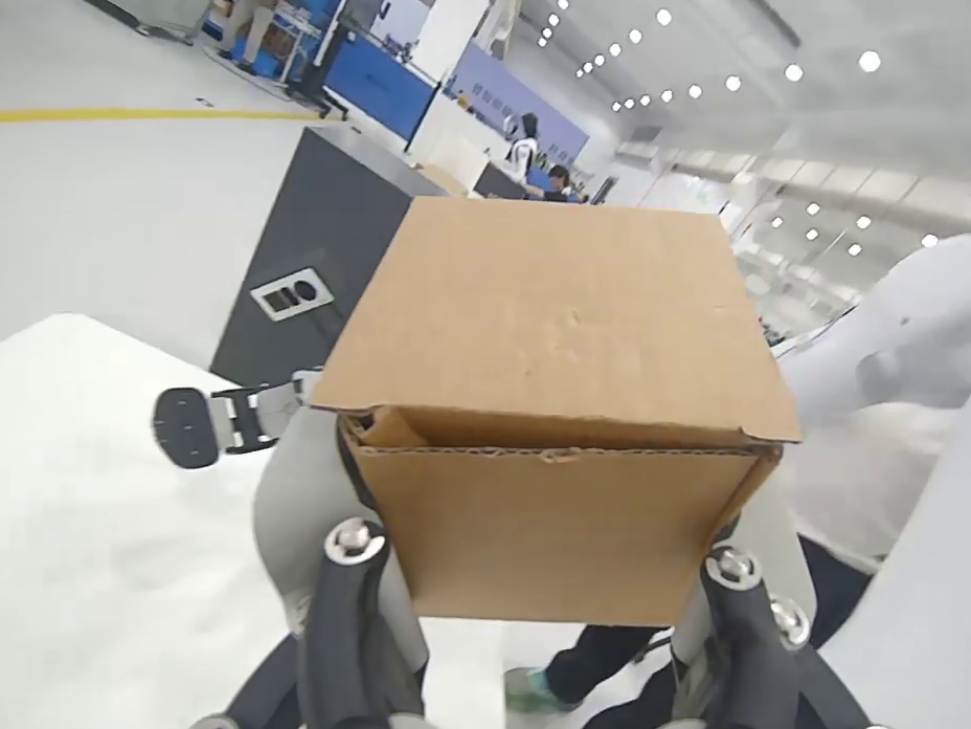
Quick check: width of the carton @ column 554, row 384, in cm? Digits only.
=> 8.4
